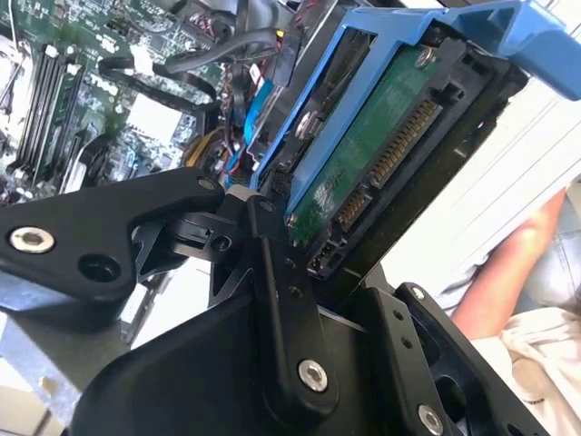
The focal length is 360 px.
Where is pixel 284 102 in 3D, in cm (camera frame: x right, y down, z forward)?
(-0.3, -7.4, 23.1)

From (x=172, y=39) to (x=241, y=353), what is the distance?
1.095ft

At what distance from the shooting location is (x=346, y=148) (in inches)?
4.53

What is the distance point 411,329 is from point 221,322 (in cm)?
5.0

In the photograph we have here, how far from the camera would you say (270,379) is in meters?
0.064

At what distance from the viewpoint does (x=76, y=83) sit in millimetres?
339

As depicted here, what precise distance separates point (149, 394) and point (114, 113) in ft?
1.209

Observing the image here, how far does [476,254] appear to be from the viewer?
488 millimetres

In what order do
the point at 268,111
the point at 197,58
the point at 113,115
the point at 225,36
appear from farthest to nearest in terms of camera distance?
1. the point at 113,115
2. the point at 225,36
3. the point at 268,111
4. the point at 197,58

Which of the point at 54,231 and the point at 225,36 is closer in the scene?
the point at 54,231

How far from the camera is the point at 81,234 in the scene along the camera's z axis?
7.0 centimetres

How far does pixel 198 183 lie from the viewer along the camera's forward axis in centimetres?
10.6

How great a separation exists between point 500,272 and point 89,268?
0.710 m

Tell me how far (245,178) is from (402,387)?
0.271m

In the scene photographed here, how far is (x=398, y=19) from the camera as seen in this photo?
109 mm

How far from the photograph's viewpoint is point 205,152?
0.312 m

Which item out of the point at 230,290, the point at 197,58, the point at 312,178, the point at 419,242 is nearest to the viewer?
the point at 230,290

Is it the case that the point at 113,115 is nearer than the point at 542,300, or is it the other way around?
the point at 113,115

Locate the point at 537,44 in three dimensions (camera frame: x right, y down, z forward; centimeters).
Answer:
(5.0, -3.5, 7.1)

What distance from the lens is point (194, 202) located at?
0.326 feet

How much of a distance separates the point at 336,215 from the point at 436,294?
0.479 metres

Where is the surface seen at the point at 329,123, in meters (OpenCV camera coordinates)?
(0.015, -0.035, 0.133)
